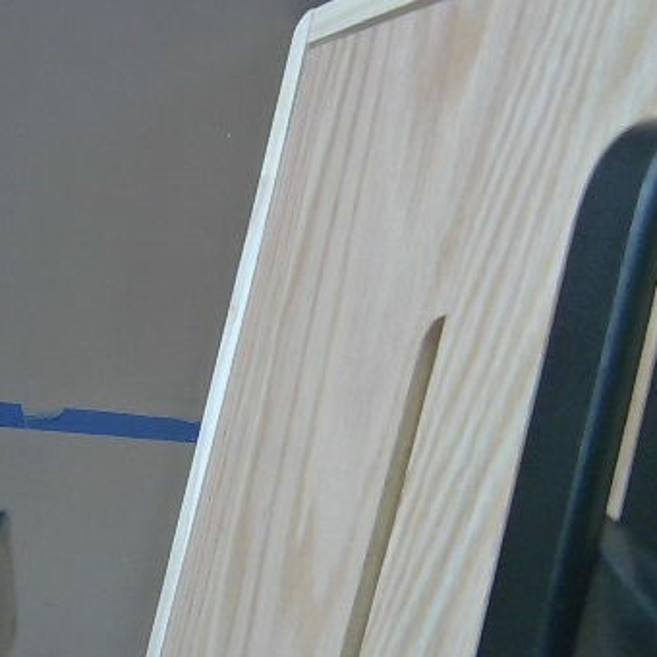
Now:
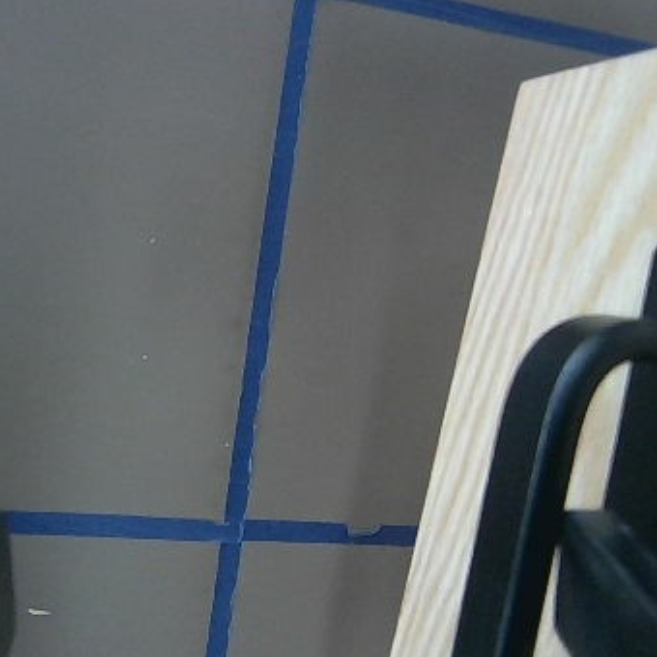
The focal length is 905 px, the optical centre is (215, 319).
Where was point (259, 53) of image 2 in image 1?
out of view
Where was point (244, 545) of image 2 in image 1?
out of view
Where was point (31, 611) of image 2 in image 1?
out of view
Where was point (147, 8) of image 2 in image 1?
out of view
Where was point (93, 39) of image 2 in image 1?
out of view
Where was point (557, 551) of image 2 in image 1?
on the gripper
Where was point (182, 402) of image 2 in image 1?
out of view
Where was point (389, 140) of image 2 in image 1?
out of view
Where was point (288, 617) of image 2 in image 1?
out of view
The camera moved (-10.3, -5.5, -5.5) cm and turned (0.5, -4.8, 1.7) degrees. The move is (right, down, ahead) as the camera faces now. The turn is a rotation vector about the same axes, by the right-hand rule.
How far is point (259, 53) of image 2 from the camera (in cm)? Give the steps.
Same point in image 1: out of view, so can't triangulate
Depth ≈ 37.4 cm
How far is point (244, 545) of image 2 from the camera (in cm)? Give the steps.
Same point in image 1: out of view, so can't triangulate
Depth ≈ 39.8 cm
